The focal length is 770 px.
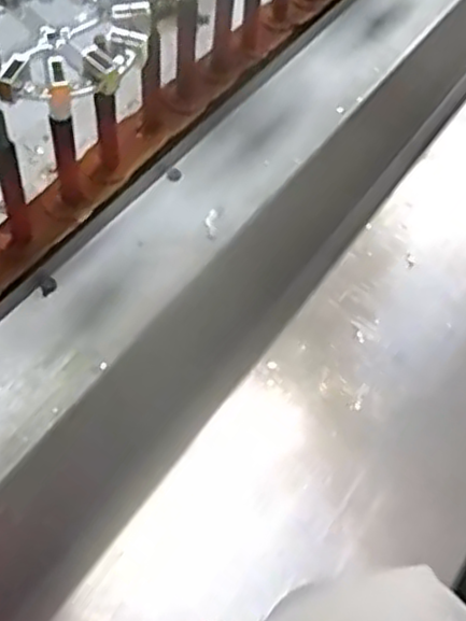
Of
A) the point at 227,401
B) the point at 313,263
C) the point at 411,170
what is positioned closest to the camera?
the point at 227,401

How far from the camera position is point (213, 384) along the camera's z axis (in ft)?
2.38

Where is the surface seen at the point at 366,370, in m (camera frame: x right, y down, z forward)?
(0.131, 0.058, 0.770)

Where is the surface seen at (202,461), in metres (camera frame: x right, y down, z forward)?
(-0.027, 0.133, 0.708)

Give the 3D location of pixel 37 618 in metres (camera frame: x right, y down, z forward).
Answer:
(-0.154, 0.238, 0.626)

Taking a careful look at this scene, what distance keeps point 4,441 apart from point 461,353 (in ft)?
1.51

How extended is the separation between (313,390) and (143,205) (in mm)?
254

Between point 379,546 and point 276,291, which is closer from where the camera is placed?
point 379,546

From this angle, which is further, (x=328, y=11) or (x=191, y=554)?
(x=328, y=11)

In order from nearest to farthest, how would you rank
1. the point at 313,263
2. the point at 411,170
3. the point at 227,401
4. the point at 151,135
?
the point at 151,135 < the point at 227,401 < the point at 313,263 < the point at 411,170

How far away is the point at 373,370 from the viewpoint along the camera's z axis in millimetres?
771

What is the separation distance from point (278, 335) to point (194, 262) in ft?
0.62

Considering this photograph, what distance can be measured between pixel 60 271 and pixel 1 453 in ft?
0.48

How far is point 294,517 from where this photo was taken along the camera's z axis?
0.69 m

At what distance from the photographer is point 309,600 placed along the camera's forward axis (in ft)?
1.73

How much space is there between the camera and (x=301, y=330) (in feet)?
2.57

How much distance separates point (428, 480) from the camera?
0.72 metres

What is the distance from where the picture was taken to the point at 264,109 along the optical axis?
707mm

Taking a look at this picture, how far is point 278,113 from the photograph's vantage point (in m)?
0.71

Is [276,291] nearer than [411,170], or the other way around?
[276,291]

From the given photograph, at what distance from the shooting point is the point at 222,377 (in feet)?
2.41

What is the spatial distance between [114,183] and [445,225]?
428 mm

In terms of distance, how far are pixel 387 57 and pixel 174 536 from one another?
50.0 cm
